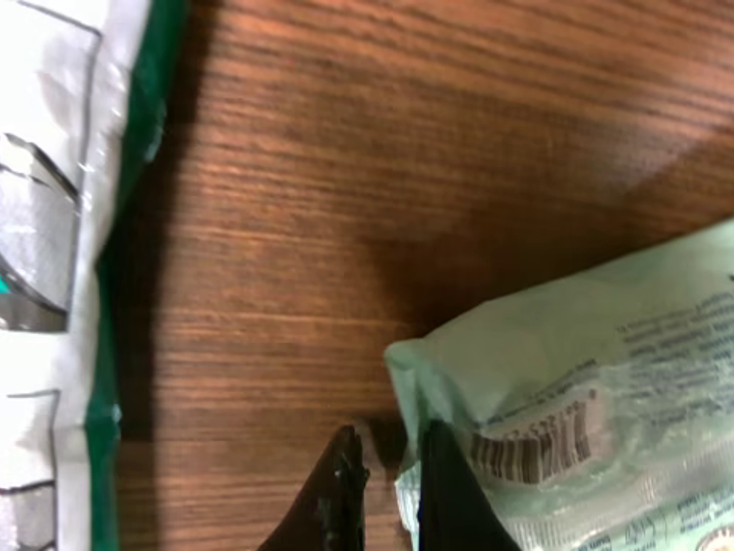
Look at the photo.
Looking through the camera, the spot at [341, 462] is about seventy-seven millimetres away.
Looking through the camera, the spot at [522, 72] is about ninety-one millimetres away.
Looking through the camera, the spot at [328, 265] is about ninety-three millimetres away.
